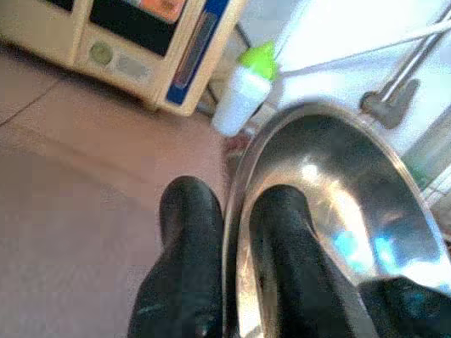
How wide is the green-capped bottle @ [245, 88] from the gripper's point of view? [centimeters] 5.0 centimeters
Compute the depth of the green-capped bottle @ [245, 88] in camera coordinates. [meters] 0.389 meters
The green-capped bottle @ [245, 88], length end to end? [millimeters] 117 millimeters
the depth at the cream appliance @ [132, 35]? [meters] 0.300 meters
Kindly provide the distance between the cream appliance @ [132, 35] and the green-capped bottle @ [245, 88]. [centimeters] 14.1 centimeters
